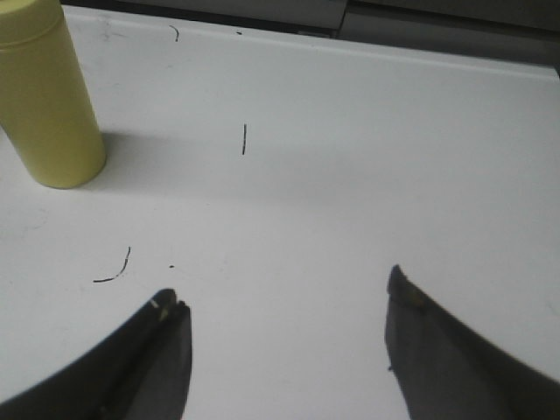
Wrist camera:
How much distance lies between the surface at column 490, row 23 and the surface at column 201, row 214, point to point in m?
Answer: approx 0.405 m
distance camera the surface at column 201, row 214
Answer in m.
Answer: It's roughly 0.370 m from the lens.
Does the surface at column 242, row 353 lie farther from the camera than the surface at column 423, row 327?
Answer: Yes.
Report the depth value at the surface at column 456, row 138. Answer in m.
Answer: About 0.463 m.
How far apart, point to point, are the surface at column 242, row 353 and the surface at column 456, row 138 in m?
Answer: roughly 0.316 m
